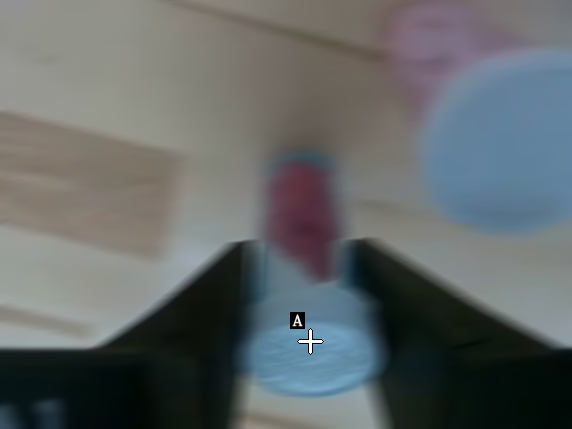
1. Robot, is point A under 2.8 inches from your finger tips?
Yes.
